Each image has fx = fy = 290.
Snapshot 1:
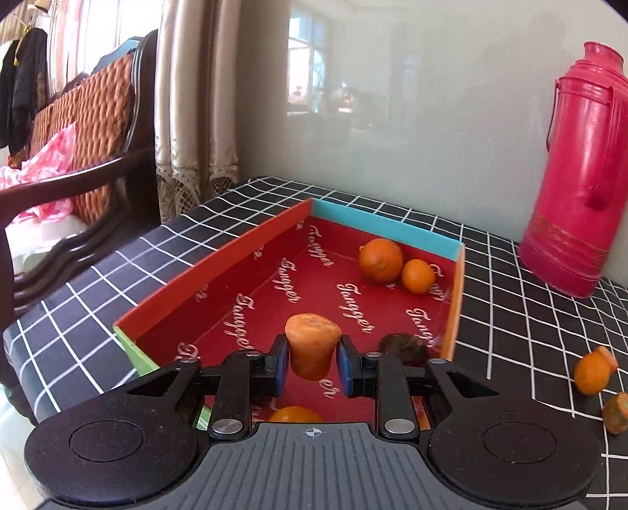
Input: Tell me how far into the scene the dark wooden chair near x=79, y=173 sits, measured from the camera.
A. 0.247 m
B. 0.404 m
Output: B. 0.404 m
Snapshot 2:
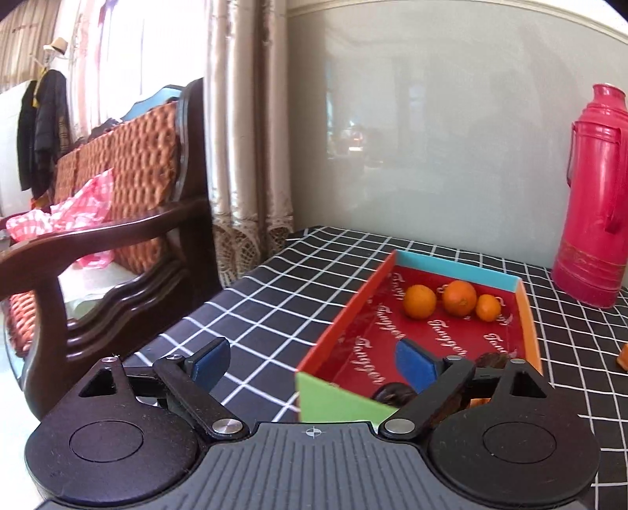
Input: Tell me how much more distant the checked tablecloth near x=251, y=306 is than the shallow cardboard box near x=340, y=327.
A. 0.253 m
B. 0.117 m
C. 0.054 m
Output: B. 0.117 m
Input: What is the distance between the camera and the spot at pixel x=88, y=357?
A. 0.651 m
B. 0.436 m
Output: B. 0.436 m
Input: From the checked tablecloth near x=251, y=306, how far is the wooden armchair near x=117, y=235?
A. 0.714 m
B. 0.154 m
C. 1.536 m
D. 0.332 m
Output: D. 0.332 m
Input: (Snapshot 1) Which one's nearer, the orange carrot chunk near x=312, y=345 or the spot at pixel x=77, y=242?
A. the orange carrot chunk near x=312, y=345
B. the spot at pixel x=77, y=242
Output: A. the orange carrot chunk near x=312, y=345
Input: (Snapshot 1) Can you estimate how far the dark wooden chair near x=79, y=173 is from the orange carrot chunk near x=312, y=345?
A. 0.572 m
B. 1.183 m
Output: A. 0.572 m
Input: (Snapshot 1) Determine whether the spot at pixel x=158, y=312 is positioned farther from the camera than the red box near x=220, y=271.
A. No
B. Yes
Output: A. No
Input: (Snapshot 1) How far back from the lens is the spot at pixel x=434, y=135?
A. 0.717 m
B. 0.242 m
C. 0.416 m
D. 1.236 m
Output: C. 0.416 m
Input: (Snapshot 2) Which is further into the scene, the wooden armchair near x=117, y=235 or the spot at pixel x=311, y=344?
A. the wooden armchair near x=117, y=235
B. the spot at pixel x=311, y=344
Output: A. the wooden armchair near x=117, y=235
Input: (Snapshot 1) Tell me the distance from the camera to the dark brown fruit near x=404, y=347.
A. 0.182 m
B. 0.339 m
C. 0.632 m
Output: A. 0.182 m
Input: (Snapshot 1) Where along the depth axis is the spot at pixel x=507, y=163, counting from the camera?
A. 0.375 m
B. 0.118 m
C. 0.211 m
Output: A. 0.375 m
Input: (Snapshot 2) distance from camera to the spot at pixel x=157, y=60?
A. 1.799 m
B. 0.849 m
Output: B. 0.849 m
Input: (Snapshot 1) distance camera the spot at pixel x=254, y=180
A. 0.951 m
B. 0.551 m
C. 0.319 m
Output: B. 0.551 m
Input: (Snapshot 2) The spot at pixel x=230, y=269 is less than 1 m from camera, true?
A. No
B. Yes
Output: B. Yes
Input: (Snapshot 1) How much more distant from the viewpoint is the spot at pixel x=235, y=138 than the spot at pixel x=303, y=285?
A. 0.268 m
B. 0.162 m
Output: A. 0.268 m
